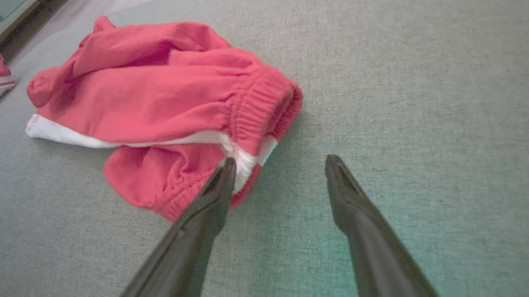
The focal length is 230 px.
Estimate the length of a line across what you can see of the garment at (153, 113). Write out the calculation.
True size ≈ 14.0 cm
Endpoints: (109, 183), (209, 26)
Apparent size = √((209 - 109)² + (183 - 26)²) = 186 px
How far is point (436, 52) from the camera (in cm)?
17.1
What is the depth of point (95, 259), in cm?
17.2
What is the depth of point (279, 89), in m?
0.131
